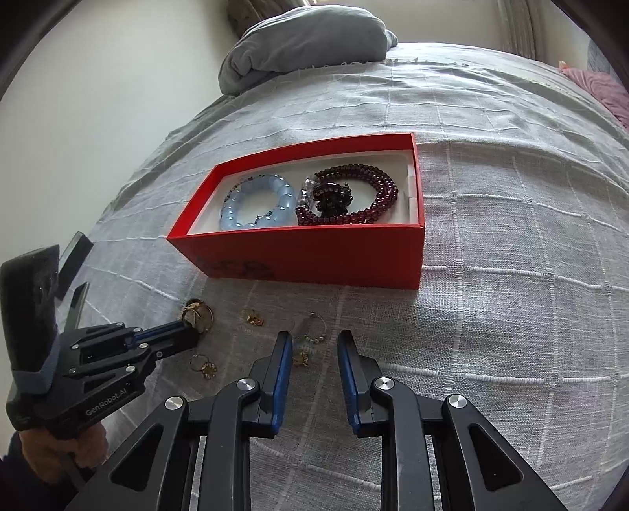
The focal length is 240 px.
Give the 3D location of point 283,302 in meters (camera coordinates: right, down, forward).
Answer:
(-0.022, 0.018, 0.164)

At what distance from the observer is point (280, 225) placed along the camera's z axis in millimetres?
151

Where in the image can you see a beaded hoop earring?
(315, 325)

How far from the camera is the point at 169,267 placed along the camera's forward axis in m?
0.24

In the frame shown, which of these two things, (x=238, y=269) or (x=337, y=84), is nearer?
(x=238, y=269)

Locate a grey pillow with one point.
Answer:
(307, 43)

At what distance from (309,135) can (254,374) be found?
292mm

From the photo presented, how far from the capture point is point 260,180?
0.18 meters

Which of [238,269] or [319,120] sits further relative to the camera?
[319,120]

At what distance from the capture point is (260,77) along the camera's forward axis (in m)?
0.57

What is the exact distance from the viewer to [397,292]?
141mm

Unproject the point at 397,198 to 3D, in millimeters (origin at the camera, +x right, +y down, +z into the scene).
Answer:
(47, -46, 131)

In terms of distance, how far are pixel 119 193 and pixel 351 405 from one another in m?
0.78

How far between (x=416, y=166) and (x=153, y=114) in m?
1.62

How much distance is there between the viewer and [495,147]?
162mm

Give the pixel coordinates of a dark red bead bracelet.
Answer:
(354, 199)

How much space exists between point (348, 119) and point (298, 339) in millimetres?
294

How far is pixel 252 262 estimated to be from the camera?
158 millimetres

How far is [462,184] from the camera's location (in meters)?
0.17

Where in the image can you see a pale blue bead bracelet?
[258, 208]

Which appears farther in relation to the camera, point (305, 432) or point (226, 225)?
point (226, 225)
